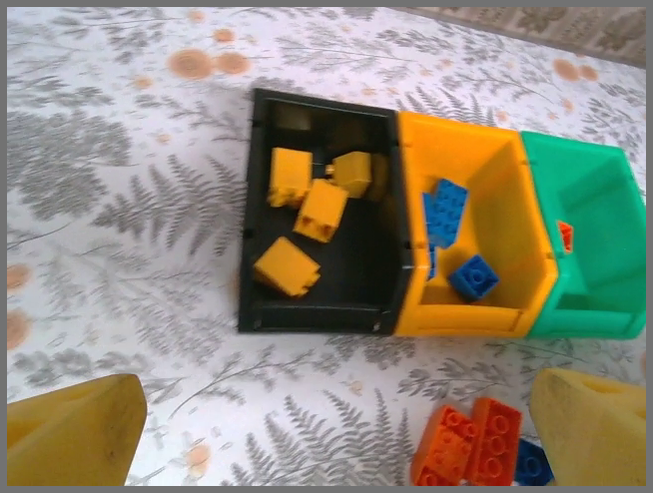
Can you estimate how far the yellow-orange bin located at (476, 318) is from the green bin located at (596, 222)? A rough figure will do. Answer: 19 cm.
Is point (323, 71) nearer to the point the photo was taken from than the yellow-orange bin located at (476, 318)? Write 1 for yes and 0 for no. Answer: 0
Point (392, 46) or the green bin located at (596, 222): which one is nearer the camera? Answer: The green bin located at (596, 222).
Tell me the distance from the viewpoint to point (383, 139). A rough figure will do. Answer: 33 cm.
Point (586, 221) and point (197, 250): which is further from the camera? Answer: Point (586, 221).
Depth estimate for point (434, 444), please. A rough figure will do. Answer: 29 cm.
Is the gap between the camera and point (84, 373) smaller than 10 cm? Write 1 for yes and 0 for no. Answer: 0
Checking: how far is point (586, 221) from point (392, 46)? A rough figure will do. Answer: 30 cm.
